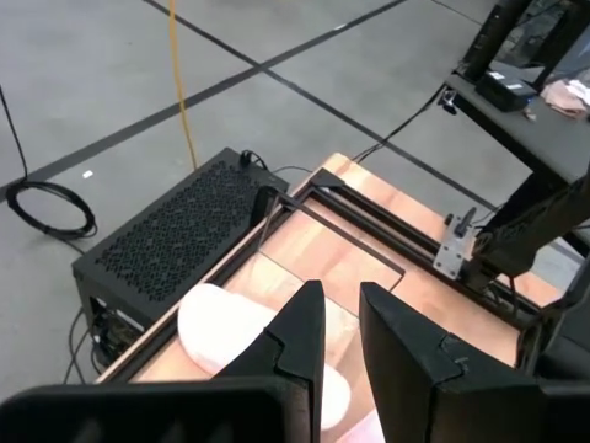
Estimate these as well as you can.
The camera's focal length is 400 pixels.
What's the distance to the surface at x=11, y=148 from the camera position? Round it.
about 1.8 meters
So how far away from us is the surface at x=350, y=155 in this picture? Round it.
about 2.5 meters
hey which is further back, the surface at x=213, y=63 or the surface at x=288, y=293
the surface at x=213, y=63
